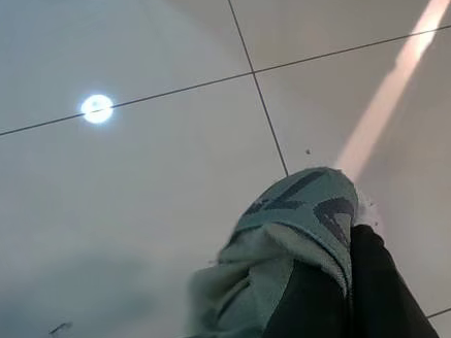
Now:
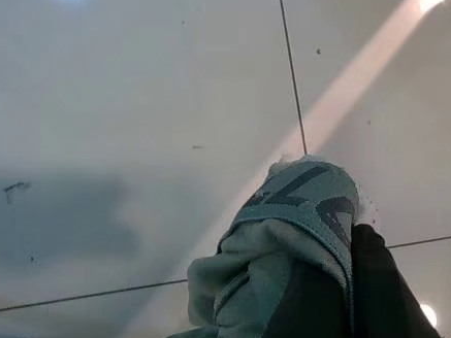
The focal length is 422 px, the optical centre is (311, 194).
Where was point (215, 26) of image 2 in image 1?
[213, 149]
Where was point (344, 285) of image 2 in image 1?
on the gripper
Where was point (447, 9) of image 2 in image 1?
[421, 86]
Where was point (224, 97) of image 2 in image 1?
[230, 209]
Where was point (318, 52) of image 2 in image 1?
[308, 152]
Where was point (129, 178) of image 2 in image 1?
[156, 300]
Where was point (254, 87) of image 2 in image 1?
[255, 195]
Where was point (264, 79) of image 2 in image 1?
[263, 186]
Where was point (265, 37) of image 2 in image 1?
[259, 149]
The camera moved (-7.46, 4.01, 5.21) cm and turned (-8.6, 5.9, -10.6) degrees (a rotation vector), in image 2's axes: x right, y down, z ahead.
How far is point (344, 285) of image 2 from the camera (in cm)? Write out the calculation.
Same point in image 1: it moves with the camera, so can't triangulate
Estimated depth ≈ 7.6 cm
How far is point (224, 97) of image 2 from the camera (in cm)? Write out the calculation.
Same point in image 1: (230, 209)
Lens distortion: small
Without the rotation = (230, 209) rotated by (8.6, -5.9, 10.6) degrees = (188, 125)
Shift in x = 188 - 224 = -36 px
Pixels from centre = 188 - 311 = -123 px
Depth = (focal length × move right - pixels from centre × move ahead) / shift = (422 × (-7.46) - (-123) × 5.21) / (-36) = (-3148.12 - (-640.83)) / (-36) = -2507.29 / (-36) = 69.6 cm
